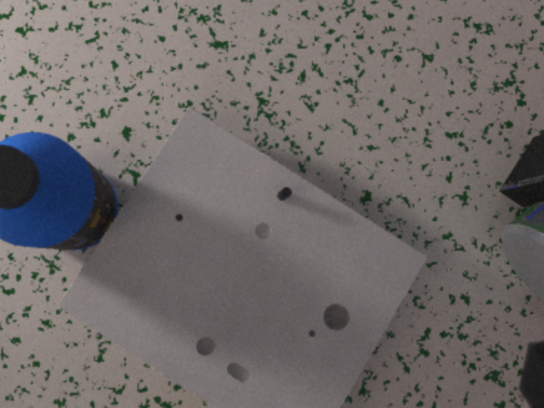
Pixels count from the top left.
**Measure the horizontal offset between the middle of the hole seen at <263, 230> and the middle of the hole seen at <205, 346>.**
8.4 cm

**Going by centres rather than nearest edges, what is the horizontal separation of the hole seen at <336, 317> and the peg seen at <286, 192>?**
8.7 cm

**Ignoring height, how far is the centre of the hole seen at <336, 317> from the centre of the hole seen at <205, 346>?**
8.8 cm

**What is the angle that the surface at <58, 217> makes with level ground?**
61°

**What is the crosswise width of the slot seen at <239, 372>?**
0.9 cm

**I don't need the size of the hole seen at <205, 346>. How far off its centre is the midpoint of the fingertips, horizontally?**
3.6 cm

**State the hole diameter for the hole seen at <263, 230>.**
1.1 cm

